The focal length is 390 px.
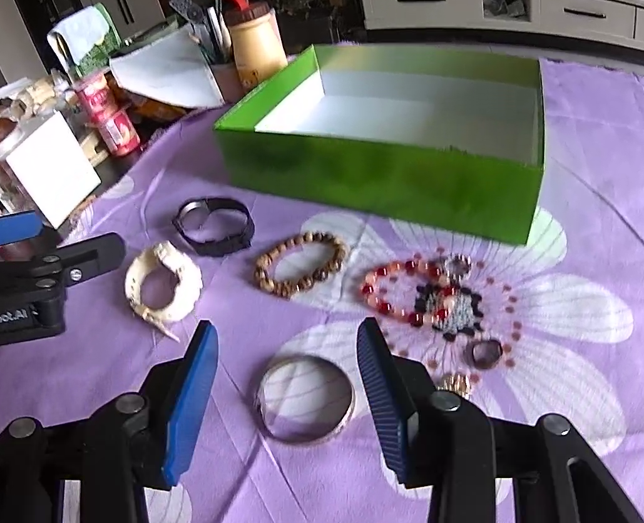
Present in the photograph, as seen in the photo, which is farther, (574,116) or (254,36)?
(254,36)

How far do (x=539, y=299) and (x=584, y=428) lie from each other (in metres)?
0.095

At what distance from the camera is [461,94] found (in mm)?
388

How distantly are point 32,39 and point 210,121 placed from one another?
148.81 inches

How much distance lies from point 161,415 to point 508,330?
0.704 feet

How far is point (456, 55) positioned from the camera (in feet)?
1.166

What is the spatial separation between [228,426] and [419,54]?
0.403 m

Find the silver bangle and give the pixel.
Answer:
[305, 407]

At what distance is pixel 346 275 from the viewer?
0.921ft

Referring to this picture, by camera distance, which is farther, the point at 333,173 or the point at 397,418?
the point at 333,173

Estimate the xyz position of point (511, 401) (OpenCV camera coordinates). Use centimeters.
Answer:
(11.1, 8.3, 19.5)

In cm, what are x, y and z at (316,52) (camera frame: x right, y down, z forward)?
(-0.3, -25.9, 42.9)

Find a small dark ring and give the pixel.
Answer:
(487, 352)

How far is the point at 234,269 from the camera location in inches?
11.98

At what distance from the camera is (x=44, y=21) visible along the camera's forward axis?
2.491 m

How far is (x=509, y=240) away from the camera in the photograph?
0.265 m

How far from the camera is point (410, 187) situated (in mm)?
273

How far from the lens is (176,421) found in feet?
0.247

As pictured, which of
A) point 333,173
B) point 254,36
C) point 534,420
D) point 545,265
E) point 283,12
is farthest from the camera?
point 283,12
